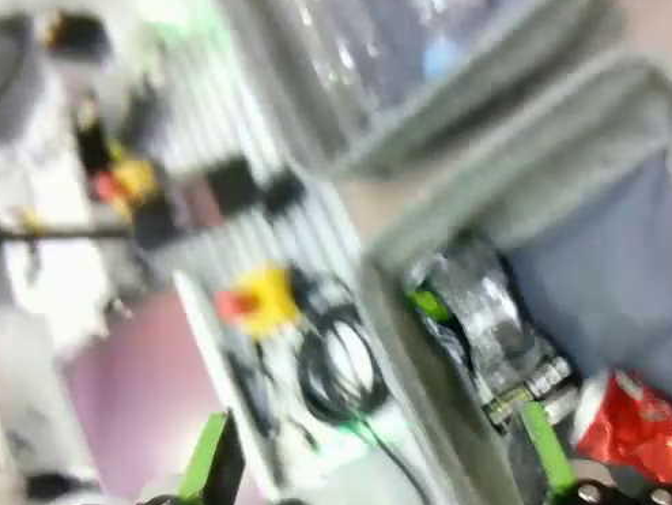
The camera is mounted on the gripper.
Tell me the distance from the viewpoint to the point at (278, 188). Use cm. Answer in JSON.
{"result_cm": 65.6}
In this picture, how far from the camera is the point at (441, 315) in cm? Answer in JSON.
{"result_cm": 32.5}
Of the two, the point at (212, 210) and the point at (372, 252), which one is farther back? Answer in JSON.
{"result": "point at (212, 210)"}
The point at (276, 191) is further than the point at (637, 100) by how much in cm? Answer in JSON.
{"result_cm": 42.7}
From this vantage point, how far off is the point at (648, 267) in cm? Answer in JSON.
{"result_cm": 25.1}
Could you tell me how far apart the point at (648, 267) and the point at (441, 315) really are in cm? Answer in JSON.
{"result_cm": 13.9}
